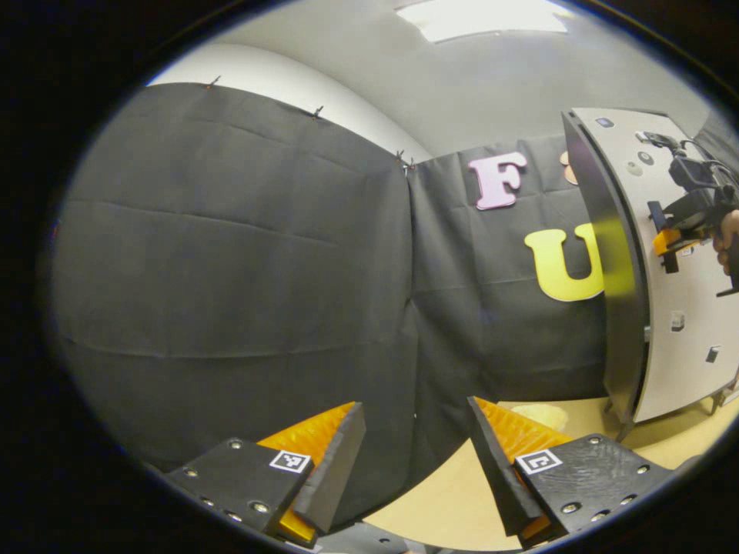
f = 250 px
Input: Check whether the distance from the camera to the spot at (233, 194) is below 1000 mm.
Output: Yes
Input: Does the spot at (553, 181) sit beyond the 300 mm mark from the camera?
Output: Yes
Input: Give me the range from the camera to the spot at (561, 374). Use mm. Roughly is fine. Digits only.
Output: 576
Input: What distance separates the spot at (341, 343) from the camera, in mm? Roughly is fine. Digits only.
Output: 737
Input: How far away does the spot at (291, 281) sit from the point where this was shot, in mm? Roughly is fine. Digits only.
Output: 659
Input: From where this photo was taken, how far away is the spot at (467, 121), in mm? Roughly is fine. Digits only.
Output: 1784
